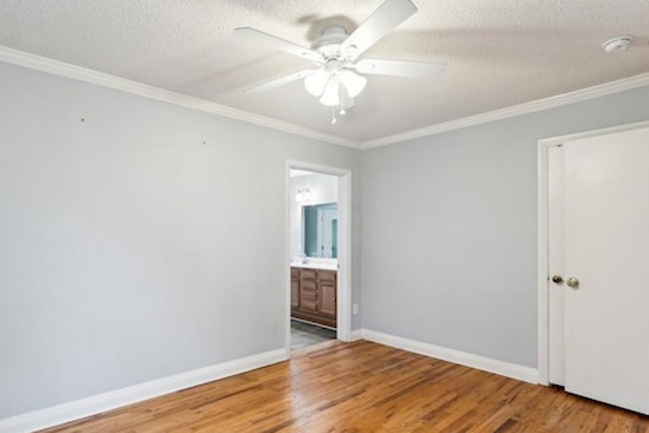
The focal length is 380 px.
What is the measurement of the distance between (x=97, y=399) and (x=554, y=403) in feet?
11.2

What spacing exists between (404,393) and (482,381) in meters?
0.81

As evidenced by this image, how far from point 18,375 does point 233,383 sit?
1589mm

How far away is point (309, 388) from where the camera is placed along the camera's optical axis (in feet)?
10.4

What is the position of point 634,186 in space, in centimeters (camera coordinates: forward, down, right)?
(304, -21, 219)

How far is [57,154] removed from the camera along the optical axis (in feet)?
8.05

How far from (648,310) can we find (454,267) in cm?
146

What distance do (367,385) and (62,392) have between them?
2.34 metres

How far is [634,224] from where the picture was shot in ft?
9.93

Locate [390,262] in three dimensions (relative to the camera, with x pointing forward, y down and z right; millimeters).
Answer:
(4577, 543, 740)

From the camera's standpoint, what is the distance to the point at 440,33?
7.70 ft

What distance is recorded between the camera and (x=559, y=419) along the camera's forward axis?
2.81 meters

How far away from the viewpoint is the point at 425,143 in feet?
14.2

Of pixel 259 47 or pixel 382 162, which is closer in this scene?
pixel 259 47

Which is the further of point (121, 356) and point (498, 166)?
point (498, 166)

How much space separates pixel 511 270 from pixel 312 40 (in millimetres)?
2711

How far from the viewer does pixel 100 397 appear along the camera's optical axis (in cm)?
257

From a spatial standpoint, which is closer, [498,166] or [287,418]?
[287,418]

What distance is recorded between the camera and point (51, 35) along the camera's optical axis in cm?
212

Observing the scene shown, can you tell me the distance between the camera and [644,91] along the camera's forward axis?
315cm

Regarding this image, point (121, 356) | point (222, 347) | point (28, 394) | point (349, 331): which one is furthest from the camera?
point (349, 331)

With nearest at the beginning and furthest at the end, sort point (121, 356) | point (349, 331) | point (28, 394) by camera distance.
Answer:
point (28, 394) < point (121, 356) < point (349, 331)

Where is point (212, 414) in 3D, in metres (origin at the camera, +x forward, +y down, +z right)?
(2.63, 1.43, -0.82)
